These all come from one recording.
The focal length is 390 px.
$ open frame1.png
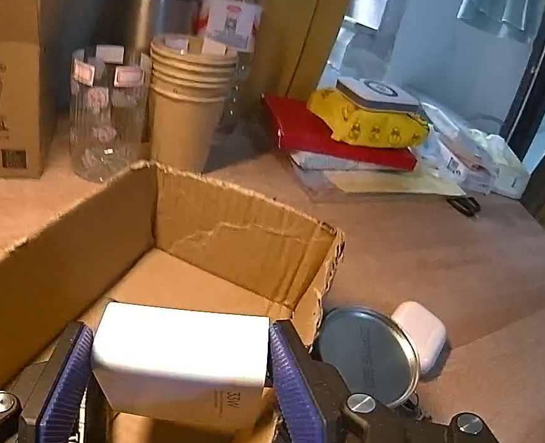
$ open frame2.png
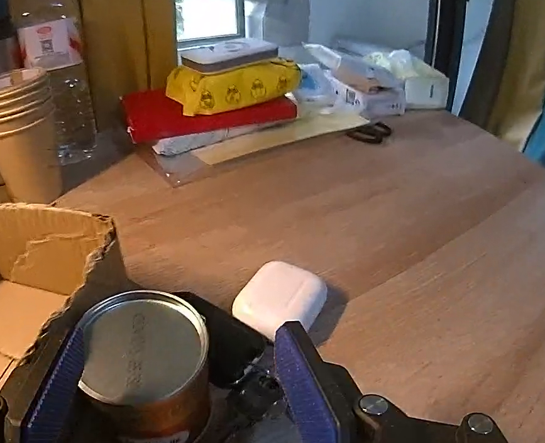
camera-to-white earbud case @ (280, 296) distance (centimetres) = 21.6
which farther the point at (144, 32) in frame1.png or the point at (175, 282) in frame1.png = point at (144, 32) in frame1.png
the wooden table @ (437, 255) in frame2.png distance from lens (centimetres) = 28.0
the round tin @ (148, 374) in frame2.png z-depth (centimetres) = 12.8
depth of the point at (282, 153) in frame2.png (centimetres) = 39.3
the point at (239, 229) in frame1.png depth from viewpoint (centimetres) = 23.3
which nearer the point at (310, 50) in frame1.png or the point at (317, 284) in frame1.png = point at (317, 284) in frame1.png
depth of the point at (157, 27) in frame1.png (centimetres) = 30.7
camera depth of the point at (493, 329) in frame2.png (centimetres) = 22.5
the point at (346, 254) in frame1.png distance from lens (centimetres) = 32.2
